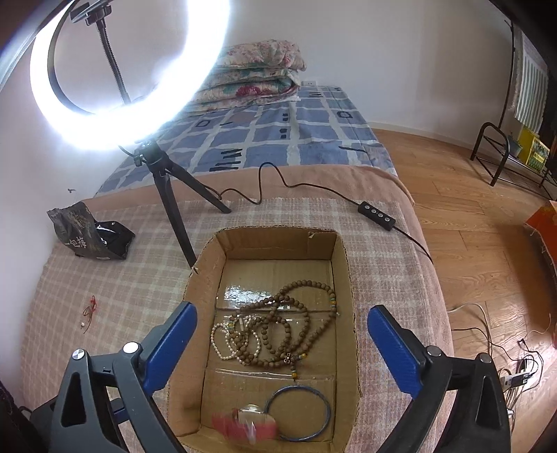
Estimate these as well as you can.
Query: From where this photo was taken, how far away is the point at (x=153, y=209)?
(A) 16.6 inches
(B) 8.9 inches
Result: A
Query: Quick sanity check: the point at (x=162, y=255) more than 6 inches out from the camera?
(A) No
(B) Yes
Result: B
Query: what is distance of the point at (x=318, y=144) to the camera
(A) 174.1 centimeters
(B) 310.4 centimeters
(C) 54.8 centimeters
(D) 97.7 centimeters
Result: C
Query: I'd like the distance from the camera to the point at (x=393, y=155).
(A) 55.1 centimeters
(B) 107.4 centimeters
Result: B
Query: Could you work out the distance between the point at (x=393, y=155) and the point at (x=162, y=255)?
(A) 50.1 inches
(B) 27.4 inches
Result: A
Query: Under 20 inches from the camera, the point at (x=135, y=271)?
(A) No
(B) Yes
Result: B
